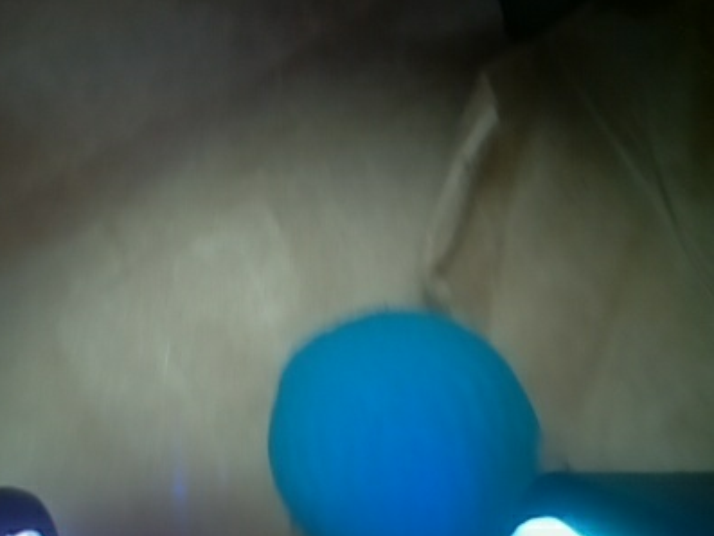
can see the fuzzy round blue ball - yes
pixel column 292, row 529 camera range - 106 millimetres
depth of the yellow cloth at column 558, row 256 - can't see any yellow cloth
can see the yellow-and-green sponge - no
